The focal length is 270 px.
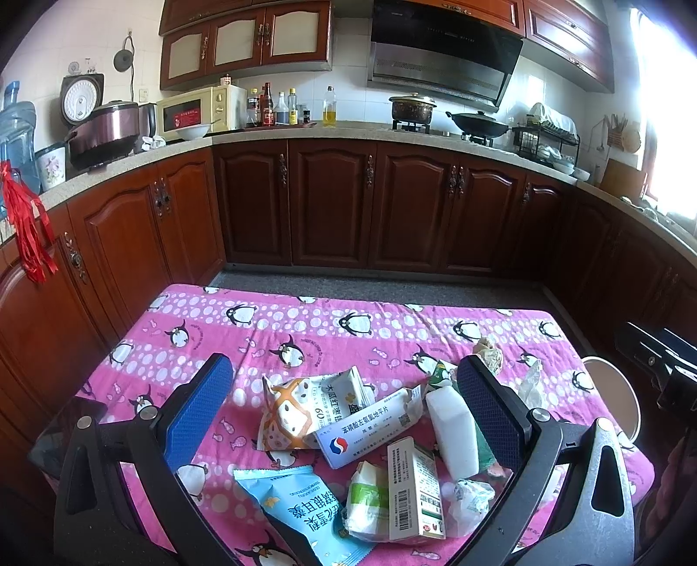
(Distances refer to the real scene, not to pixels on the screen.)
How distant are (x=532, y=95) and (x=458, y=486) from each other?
2243 millimetres

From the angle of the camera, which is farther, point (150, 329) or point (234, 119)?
point (234, 119)

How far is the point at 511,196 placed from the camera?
116.8cm

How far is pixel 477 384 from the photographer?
0.301ft

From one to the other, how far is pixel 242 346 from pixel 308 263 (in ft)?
3.56

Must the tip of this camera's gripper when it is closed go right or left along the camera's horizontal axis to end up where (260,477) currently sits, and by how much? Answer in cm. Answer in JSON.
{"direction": "left", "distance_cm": 7.2}

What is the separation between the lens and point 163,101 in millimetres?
1015

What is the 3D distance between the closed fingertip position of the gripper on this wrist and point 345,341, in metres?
0.27

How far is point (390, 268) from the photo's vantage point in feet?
4.74

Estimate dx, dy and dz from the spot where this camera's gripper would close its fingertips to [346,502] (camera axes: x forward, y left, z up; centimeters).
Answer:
(4.4, -0.2, -15.1)

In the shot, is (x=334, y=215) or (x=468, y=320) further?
(x=334, y=215)

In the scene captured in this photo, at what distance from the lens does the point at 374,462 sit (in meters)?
0.24

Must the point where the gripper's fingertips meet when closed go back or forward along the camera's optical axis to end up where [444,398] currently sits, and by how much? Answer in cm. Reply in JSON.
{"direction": "forward", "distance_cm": 9.5}

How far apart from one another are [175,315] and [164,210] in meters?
0.66

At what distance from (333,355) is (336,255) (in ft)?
3.52

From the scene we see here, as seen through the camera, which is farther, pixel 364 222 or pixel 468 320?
pixel 364 222

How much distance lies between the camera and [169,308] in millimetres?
419

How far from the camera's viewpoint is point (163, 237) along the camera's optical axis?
844mm

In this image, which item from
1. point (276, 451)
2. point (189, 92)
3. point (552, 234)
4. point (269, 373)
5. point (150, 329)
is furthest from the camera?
point (552, 234)

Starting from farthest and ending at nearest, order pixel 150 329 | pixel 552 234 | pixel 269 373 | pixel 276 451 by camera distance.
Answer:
pixel 552 234 > pixel 150 329 > pixel 269 373 > pixel 276 451

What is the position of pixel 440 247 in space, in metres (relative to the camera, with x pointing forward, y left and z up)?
(1.365, -0.507, 0.202)

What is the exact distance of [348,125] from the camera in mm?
1391

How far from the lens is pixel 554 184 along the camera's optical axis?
109.0cm

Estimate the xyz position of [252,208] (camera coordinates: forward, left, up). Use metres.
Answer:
(1.267, 0.466, 0.386)

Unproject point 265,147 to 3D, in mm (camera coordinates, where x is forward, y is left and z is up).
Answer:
(1094, 367, 639)

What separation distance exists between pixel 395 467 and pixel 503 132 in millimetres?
1642

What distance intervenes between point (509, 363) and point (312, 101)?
5.699ft
